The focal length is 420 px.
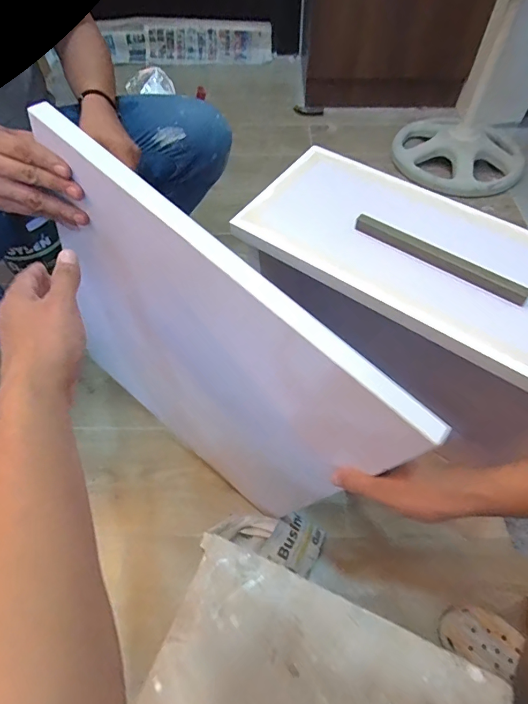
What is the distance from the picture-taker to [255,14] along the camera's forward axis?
181.1cm

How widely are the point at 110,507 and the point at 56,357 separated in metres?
0.580

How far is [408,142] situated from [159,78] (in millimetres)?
818

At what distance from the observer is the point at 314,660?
1.277 ft

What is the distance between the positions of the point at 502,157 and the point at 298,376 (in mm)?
1353

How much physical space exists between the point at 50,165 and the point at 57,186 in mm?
19

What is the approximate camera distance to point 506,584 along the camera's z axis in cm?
70.5

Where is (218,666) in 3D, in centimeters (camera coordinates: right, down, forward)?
(-4.3, 29.4, 38.8)

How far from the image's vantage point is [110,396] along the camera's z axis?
0.909 m

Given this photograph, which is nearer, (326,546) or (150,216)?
(150,216)

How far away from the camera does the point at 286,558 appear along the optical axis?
701mm

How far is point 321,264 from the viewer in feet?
1.550

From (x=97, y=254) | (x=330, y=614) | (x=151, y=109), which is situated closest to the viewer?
(x=330, y=614)

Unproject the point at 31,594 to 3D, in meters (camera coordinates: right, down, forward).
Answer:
(-0.102, 0.107, 0.183)

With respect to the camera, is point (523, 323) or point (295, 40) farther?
point (295, 40)

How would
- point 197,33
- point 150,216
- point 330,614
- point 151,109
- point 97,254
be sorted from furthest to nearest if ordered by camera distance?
point 197,33, point 151,109, point 97,254, point 330,614, point 150,216

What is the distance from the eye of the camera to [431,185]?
52.67 inches

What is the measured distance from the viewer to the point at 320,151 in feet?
1.894

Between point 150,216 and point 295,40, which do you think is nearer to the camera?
point 150,216

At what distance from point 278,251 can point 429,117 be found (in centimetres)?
135.3

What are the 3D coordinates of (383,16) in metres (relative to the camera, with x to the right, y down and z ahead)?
(0.393, -1.101, 1.364)

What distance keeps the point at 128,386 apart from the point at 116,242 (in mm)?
390

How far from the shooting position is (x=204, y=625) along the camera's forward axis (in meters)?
0.405
